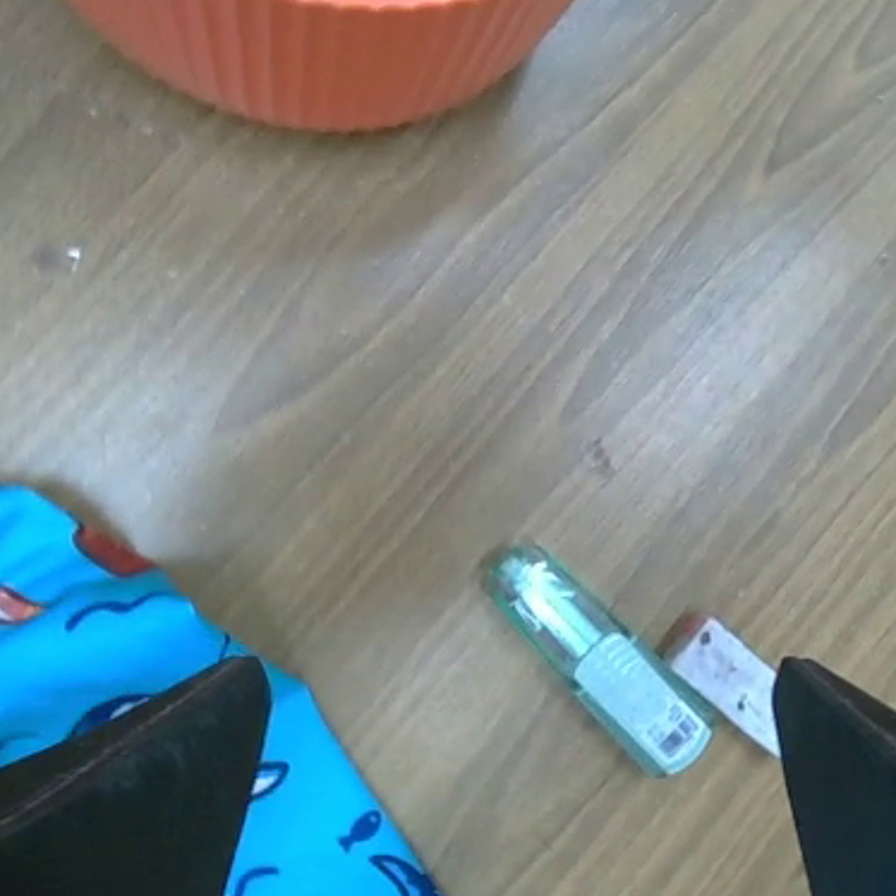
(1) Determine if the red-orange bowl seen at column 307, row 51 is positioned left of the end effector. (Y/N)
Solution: Y.
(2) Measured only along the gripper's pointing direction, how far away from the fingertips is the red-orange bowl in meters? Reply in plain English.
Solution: 0.105 m or so.
